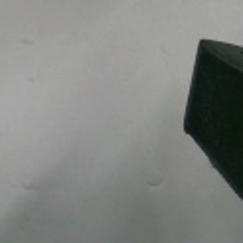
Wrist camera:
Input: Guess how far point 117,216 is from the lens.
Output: 0.122 metres.
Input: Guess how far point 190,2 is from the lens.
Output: 0.160 metres.
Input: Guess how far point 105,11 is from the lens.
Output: 0.161 metres.
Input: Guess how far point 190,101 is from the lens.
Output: 0.110 metres.
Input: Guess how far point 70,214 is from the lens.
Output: 0.123 metres.
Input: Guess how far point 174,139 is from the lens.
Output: 0.133 metres.
